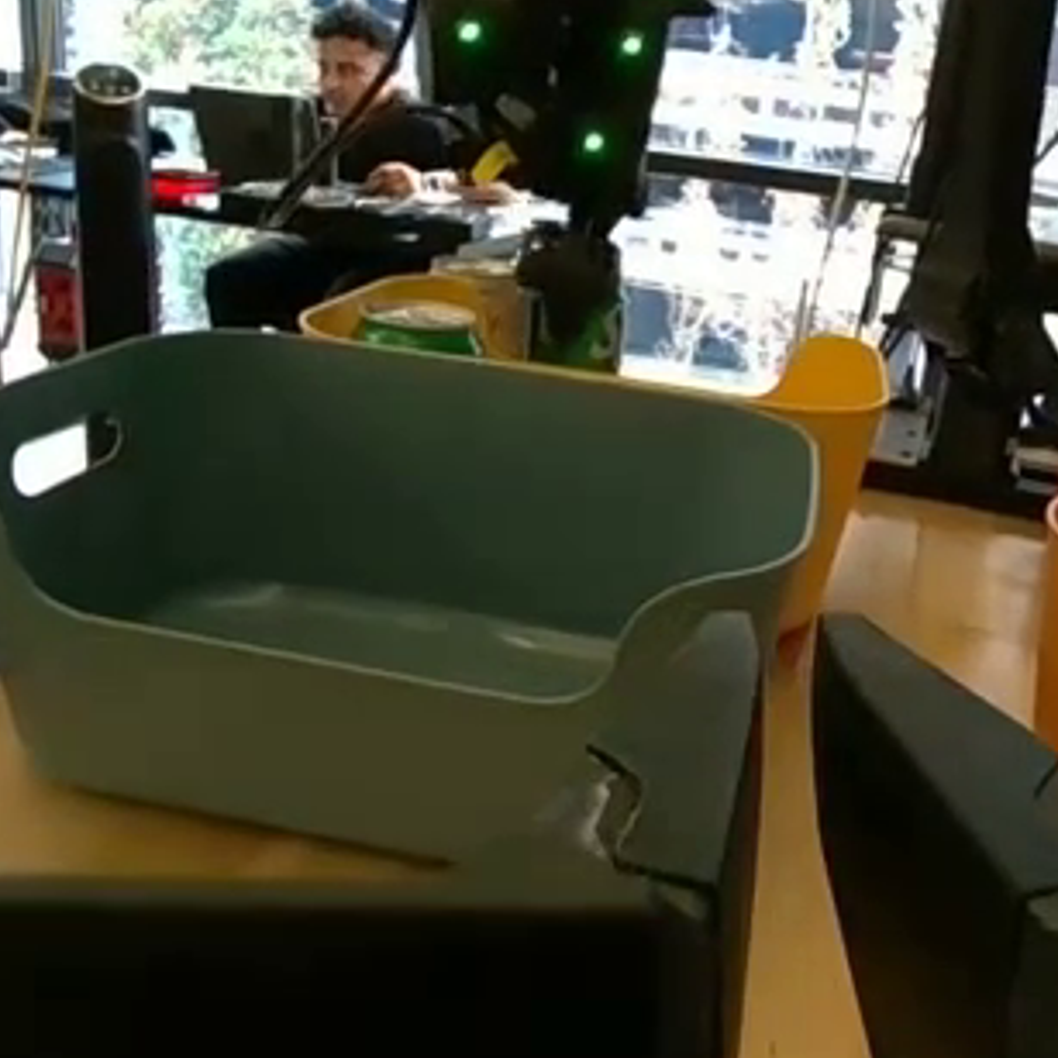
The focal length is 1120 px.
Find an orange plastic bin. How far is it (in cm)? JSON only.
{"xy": [835, 373], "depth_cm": 62.4}
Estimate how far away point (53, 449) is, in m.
0.423
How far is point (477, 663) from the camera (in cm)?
46.5
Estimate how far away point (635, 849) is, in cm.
6.2
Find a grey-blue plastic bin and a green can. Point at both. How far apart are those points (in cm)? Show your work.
Grey-blue plastic bin: at (322, 604), depth ≈ 49.4 cm
Green can: at (415, 325), depth ≈ 50.8 cm
Offset in the image plane ≈ 13.1 cm
Depth offset = 50.8 - 49.4 = 1.4 cm
Straight-line distance = sqrt(offset in the image plane^2 + depth offset^2) = sqrt(13.1^2 + 1.4^2) = 13.2 cm
